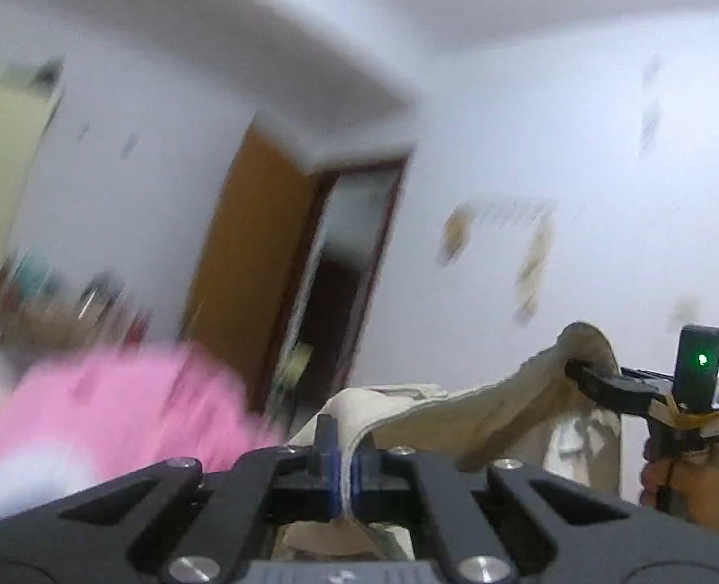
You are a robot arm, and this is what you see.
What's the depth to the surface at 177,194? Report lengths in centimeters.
263 centimeters
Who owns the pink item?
Can't tell from the photo.
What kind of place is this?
It is an indoor room with pale walls.
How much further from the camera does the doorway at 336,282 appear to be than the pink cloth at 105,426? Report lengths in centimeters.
220 centimeters
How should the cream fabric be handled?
Grip it gently by an edge and lift it slowly so it doesn't snag or slip.
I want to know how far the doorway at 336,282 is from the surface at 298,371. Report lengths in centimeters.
62 centimeters
